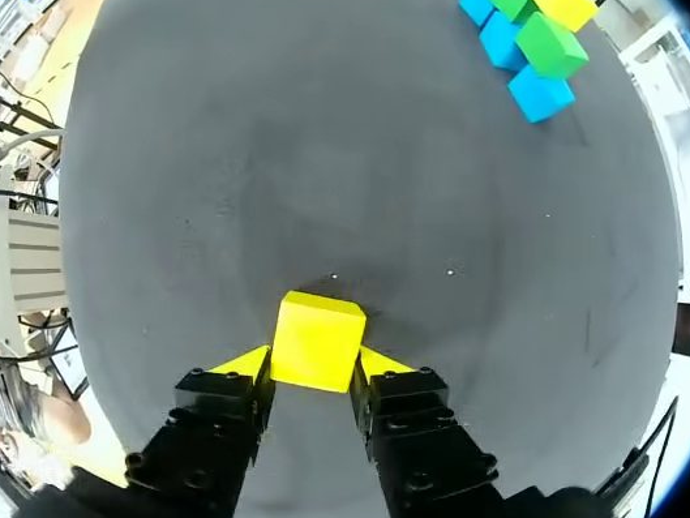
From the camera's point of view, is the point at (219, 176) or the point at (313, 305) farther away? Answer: The point at (219, 176).
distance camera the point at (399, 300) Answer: 124 mm.
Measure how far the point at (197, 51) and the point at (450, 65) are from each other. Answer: 155 mm.
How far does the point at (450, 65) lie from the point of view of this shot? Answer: 127 mm.
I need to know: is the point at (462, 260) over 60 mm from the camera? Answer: Yes.
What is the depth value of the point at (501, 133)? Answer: 129 mm.
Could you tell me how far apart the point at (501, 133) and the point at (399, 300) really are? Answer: 112 mm.
